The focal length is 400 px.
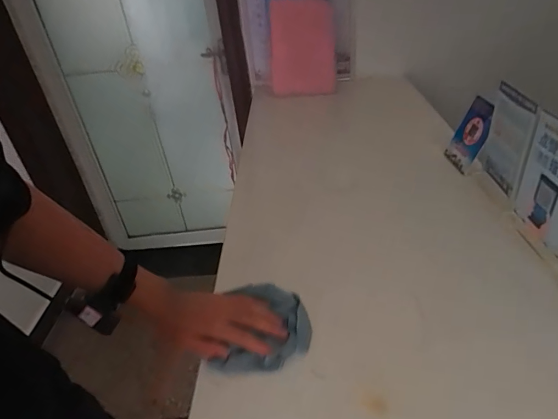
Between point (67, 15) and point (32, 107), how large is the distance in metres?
0.387

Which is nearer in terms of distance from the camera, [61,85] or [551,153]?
[551,153]

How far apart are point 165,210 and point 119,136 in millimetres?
471

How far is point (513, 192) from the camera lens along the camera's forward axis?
0.780 m

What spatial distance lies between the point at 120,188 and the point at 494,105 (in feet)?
6.321

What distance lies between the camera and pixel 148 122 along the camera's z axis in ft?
6.524

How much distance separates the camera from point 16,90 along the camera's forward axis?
5.280 ft

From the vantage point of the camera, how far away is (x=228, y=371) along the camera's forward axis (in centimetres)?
54.2

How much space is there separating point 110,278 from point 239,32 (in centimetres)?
120.1

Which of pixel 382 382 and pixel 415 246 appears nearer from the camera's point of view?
pixel 382 382

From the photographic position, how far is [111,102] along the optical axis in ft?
6.479

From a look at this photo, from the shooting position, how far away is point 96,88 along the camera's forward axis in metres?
1.945

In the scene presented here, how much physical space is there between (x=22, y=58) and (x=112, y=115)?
0.450 metres

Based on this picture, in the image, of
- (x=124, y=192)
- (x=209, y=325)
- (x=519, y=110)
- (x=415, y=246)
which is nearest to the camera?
(x=209, y=325)

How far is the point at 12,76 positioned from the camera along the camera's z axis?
162.7 cm

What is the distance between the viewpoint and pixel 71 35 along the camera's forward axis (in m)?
1.656

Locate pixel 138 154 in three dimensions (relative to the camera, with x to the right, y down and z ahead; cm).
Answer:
(-72.7, -28.2, 212.1)

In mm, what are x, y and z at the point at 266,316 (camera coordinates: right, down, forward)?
(-18, 157, 593)

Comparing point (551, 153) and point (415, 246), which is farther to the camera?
point (415, 246)

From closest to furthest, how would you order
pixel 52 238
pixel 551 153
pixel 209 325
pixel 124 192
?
pixel 52 238 → pixel 209 325 → pixel 551 153 → pixel 124 192

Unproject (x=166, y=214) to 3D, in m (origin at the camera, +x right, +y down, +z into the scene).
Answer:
(-0.638, 0.027, 2.316)

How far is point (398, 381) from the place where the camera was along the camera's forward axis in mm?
505

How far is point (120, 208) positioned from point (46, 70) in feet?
2.671
